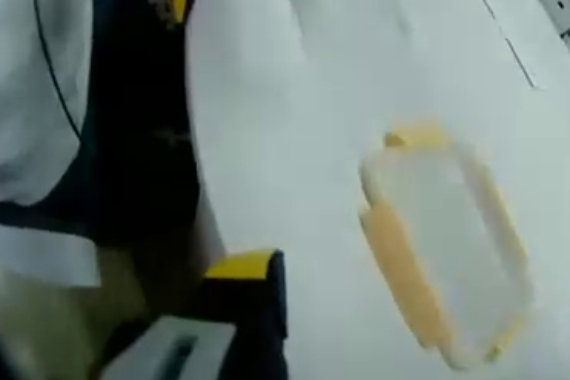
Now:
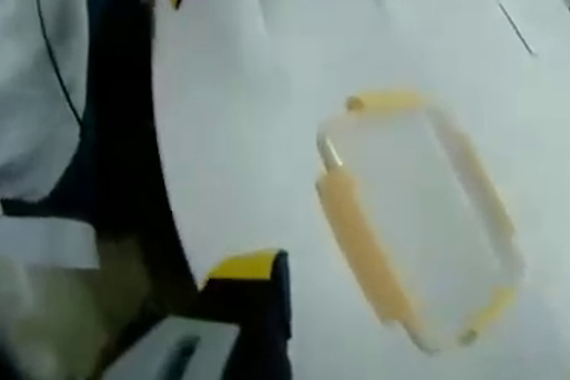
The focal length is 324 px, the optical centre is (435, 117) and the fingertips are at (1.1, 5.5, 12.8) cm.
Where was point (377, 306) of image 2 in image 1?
[418, 332]
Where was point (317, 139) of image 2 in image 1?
[360, 174]
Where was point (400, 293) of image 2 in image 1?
[435, 318]
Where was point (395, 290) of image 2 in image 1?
[432, 316]
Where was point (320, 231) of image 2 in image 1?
[365, 260]
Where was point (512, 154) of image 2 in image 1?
[522, 186]
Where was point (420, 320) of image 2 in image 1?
[451, 342]
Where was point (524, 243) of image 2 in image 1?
[535, 271]
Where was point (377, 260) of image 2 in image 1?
[419, 289]
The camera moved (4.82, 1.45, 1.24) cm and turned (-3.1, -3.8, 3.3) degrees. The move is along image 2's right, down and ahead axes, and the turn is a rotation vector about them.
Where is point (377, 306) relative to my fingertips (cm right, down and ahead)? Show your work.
Same point in image 1: (418, 332)
Lens distortion: too large to triangulate
Depth: about 19.1 cm
Right of the camera: about -3.9 cm
Down from the camera: about 12.8 cm
From the fingertips = (right, down, depth) - fingertips = (-3.9, 12.8, 19.1) - (1.1, 5.5, 12.8) = (-5.0, 7.3, 6.3) cm
Is that point where the fingertips would close? no
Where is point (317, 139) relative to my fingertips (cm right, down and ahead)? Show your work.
Same point in image 1: (360, 174)
Lens distortion: small
Without the rotation = (360, 174) rotated by (3.1, 3.8, -3.3) degrees = (386, 159)
Shift in x = 386 - 317 = 69 px
Pixels from centre = 386 - 435 = -49 px
Depth = (focal length * move right - pixels from centre * move ahead) / shift = (324 * 4.82 - (-49) * 1.24) / 69 = (1561.68 - (-60.76)) / 69 = 1622.44 / 69 = 23.5 cm
Right of the camera: about -9.0 cm
Down from the camera: about 1.6 cm
From the fingertips = (right, down, depth) - fingertips = (-9.0, 1.6, 23.5) - (1.1, 5.5, 12.8) = (-10.1, -3.9, 10.7) cm
Is that point where the fingertips would close? no
